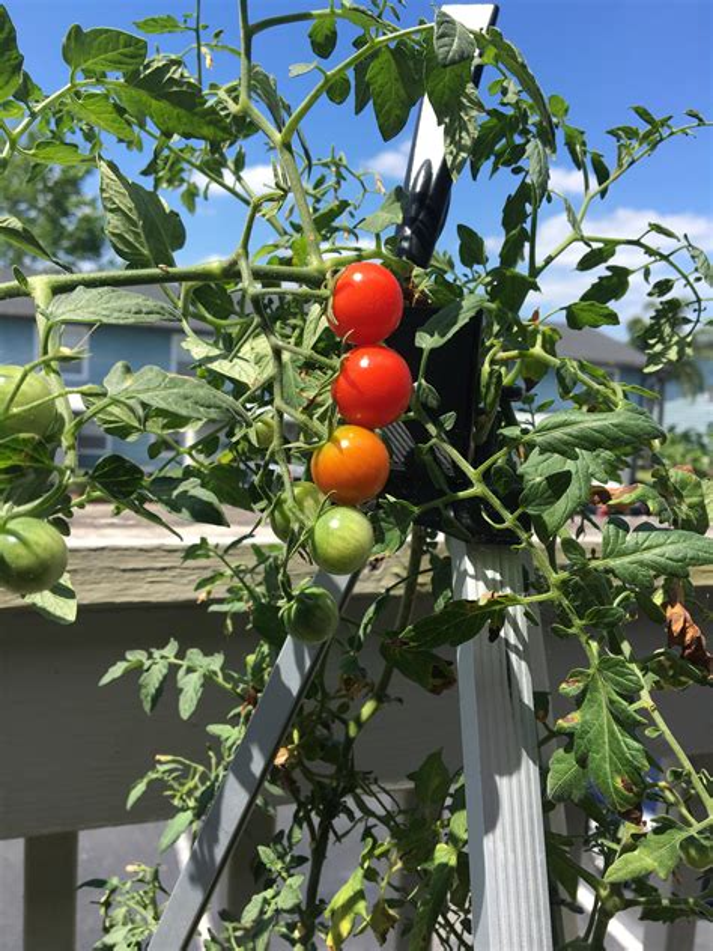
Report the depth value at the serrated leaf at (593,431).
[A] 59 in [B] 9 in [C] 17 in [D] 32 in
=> [C] 17 in
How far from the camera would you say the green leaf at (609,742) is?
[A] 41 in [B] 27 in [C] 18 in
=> [C] 18 in
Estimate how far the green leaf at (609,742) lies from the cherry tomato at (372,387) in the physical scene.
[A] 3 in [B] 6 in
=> [B] 6 in
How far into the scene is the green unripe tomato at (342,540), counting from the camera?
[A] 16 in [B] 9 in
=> [A] 16 in
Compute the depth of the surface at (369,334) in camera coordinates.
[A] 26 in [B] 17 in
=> [B] 17 in
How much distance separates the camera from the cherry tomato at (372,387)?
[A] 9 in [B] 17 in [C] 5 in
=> [B] 17 in
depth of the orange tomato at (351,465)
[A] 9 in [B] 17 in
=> [B] 17 in
